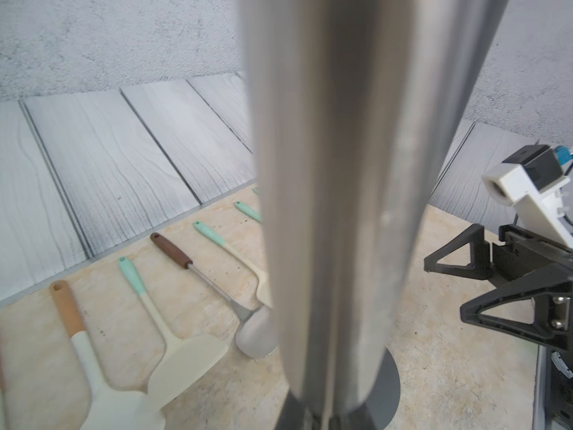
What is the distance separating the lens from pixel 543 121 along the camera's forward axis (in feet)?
1.476

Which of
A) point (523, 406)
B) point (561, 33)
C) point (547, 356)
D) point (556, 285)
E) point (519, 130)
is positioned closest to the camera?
point (556, 285)

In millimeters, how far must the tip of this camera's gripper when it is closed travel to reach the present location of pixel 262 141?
81

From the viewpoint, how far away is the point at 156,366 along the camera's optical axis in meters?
0.345

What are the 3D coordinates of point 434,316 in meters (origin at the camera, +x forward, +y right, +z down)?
(0.385, 0.261, 0.167)

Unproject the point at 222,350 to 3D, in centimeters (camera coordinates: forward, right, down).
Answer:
(35.3, -9.0, 18.5)

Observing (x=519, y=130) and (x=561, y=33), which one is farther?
(x=519, y=130)

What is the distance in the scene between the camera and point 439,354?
0.338m

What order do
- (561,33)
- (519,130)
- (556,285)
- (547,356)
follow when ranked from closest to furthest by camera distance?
(556,285), (547,356), (561,33), (519,130)

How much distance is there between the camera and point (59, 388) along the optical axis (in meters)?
0.332

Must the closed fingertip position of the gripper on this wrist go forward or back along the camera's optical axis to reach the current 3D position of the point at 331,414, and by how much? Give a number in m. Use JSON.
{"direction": "back", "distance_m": 0.025}

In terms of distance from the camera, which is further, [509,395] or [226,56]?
[226,56]

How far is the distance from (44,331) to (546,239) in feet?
2.087

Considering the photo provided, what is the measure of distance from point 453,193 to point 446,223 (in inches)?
4.35

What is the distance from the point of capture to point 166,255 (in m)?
0.494

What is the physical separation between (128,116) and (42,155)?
0.134 m

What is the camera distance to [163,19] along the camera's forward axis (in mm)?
480

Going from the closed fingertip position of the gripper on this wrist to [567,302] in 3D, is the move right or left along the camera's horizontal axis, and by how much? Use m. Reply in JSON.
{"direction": "right", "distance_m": 0.199}

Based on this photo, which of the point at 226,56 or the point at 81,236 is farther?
the point at 226,56

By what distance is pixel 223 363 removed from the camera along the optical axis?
34.3 cm

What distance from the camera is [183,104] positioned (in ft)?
1.790

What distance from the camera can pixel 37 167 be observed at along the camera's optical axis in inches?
16.81

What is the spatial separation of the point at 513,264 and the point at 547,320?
67 mm

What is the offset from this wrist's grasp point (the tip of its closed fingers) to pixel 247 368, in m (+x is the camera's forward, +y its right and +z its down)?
(0.245, -0.065, 0.147)

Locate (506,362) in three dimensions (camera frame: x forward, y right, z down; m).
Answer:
(0.323, 0.344, 0.216)

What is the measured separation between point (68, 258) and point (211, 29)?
49.1cm

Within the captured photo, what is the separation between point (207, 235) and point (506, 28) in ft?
2.368
